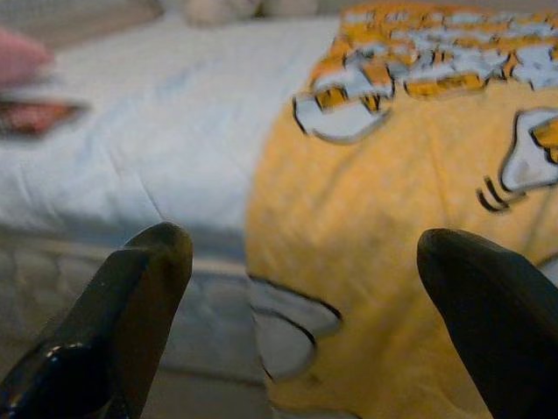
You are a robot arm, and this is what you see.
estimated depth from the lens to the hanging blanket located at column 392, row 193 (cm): 35.6
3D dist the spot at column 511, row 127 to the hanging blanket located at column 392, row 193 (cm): 16.5
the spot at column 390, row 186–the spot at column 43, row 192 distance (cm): 42.5
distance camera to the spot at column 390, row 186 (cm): 36.1
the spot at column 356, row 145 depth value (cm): 40.6
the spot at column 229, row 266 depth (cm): 41.4
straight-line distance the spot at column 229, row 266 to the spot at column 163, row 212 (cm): 10.0
